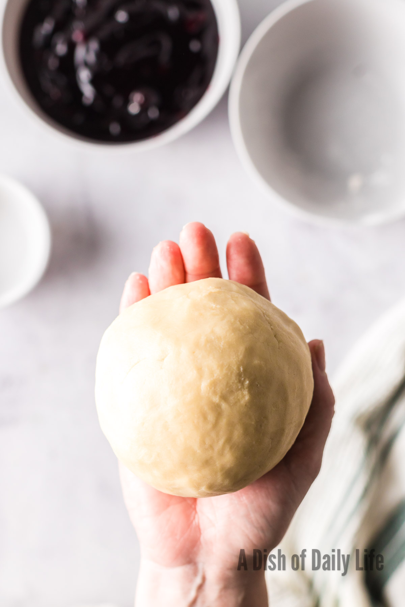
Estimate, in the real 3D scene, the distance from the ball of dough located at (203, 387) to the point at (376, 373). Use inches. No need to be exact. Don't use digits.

Seven inches.

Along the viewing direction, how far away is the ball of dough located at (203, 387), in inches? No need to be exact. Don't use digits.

Thirteen inches.

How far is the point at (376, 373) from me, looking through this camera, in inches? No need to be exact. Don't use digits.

Nineteen inches.

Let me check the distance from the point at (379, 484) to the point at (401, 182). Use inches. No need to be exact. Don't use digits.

Eight inches.

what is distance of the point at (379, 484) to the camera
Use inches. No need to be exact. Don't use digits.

Nineteen inches.

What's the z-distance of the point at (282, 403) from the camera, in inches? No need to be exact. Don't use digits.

Thirteen inches.

